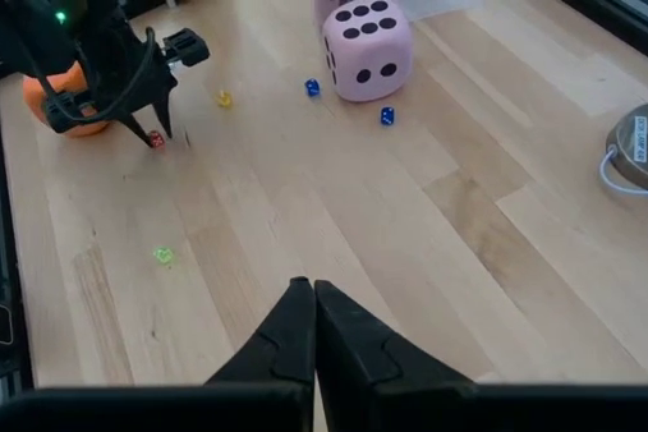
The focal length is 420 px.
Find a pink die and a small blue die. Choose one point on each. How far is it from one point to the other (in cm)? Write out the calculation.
Pink die: at (368, 33), depth ≈ 41.6 cm
Small blue die: at (387, 113), depth ≈ 45.1 cm
Difference across the image ≈ 7.6 cm
Depth difference = 45.1 - 41.6 = 3.5 cm
Straight-line distance = √(difference across the image² + depth difference²) = √(7.6² + 3.5²) = 8.4 cm
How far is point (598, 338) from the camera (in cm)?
32.5
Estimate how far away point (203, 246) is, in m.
0.429
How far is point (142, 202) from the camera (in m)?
0.470
